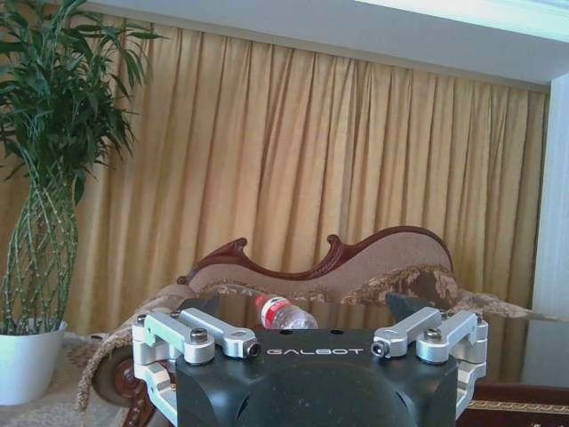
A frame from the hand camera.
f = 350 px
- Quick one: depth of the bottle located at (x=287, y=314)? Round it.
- 58 centimetres.
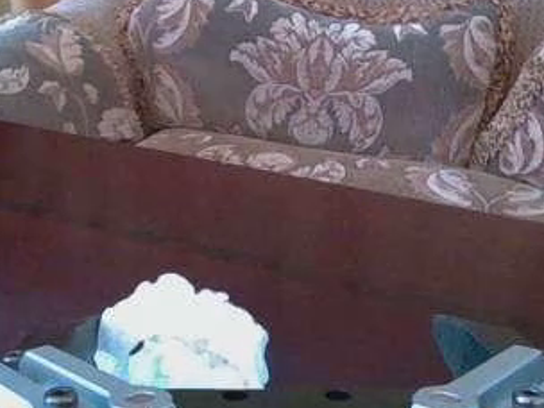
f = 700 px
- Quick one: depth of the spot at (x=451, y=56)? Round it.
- 122 centimetres.
